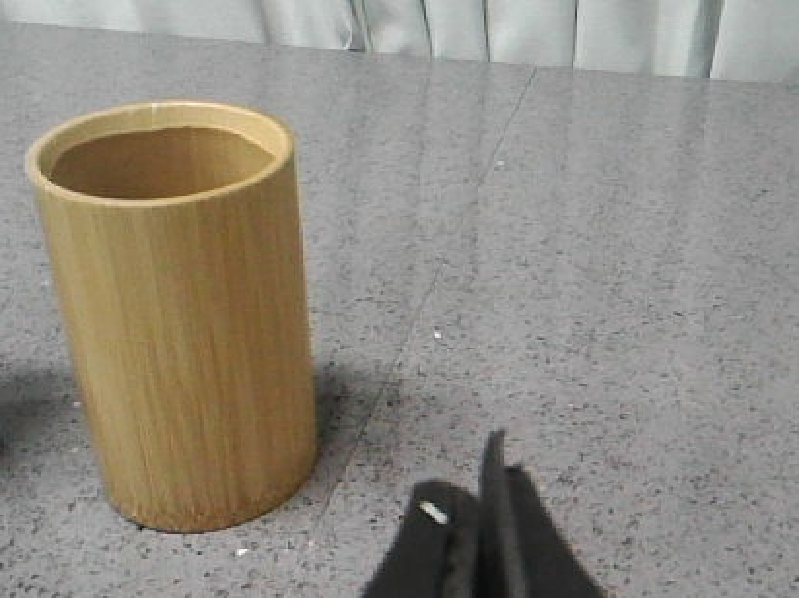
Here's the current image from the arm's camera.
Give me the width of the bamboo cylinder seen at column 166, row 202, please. 7.6 cm
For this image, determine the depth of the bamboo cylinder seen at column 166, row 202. 27.5 cm
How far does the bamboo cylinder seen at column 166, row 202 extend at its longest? 15.1 cm
